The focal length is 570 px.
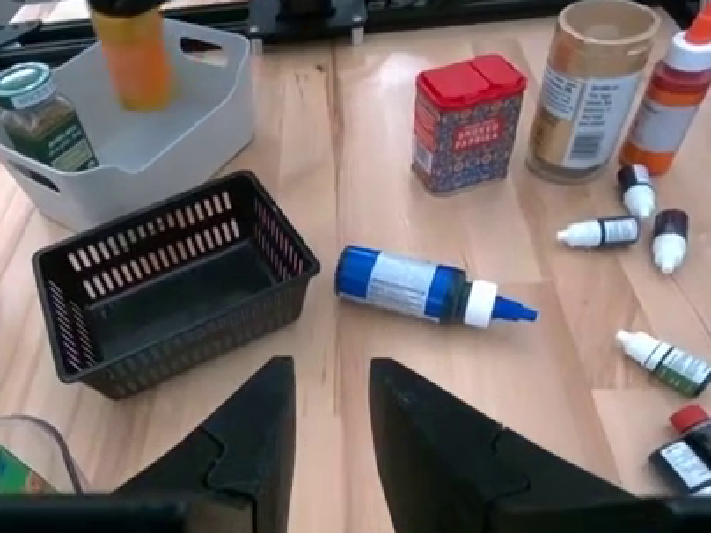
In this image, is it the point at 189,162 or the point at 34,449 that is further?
the point at 189,162

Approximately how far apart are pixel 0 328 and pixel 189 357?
0.156m

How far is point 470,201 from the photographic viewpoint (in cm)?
44.2

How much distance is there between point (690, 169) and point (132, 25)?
419 mm

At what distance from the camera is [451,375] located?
342mm

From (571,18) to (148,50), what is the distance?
289 millimetres

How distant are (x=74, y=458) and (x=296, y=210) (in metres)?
0.236

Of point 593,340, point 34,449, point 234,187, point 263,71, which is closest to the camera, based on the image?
point 34,449

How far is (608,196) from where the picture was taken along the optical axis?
0.442m

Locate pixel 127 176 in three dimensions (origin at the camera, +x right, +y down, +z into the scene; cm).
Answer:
(-15.9, -6.3, 38.2)

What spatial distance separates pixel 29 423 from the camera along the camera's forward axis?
1.052 ft

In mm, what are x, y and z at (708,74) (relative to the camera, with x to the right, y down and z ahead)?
(224, -123, 400)

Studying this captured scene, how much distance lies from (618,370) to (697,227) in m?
0.139

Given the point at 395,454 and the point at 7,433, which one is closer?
the point at 395,454

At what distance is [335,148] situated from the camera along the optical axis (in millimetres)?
493

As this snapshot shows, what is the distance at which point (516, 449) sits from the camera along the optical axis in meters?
0.070

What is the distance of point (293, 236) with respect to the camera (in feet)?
1.127

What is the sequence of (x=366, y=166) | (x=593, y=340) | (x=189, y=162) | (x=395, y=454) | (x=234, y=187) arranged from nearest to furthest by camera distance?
(x=395, y=454), (x=593, y=340), (x=234, y=187), (x=189, y=162), (x=366, y=166)

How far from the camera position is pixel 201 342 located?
1.059ft

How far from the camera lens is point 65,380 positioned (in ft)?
0.919

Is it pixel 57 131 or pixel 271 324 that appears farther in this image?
pixel 57 131

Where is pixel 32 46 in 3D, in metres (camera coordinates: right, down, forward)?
(-0.375, -0.256, 0.624)

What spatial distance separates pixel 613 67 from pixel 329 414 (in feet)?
0.907
